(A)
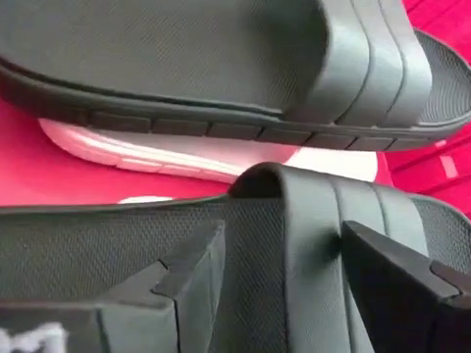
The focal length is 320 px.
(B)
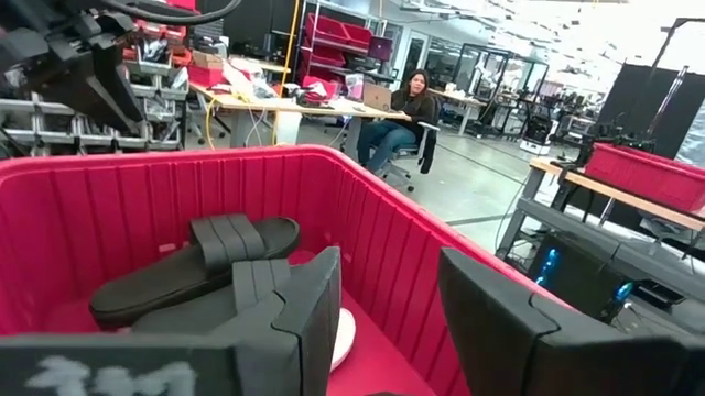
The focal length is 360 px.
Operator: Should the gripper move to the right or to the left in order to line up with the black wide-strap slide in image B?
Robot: Left
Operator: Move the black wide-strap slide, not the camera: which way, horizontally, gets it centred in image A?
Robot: Left
